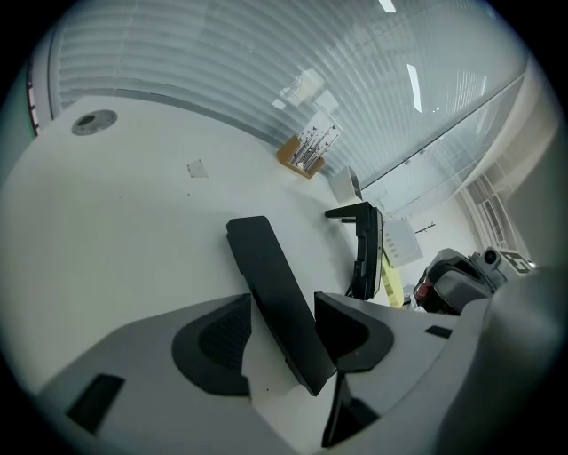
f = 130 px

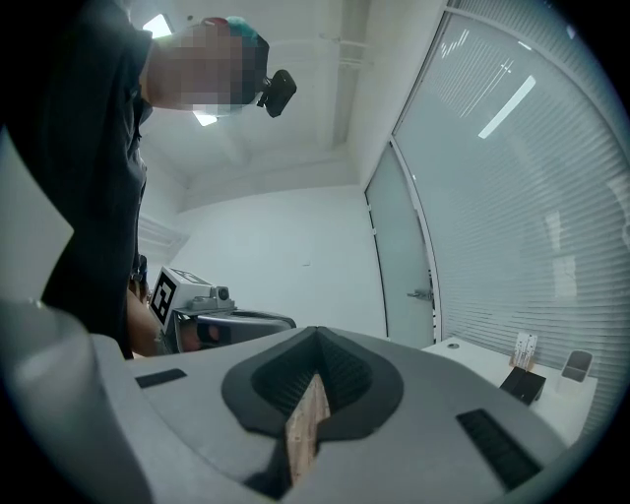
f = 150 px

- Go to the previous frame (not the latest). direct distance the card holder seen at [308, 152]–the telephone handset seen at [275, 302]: 29.9cm.
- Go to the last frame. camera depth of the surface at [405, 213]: 107.6cm.
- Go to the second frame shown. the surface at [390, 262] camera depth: 142.7cm.
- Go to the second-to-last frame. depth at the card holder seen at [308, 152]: 27.6cm.
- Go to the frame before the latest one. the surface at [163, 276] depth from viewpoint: 7.8cm.
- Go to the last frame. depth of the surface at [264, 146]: 216.2cm.
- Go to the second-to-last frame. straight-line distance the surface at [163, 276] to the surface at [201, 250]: 3.8cm.
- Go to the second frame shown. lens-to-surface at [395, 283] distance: 134.8cm.
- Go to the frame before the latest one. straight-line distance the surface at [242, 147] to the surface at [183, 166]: 12.0cm.
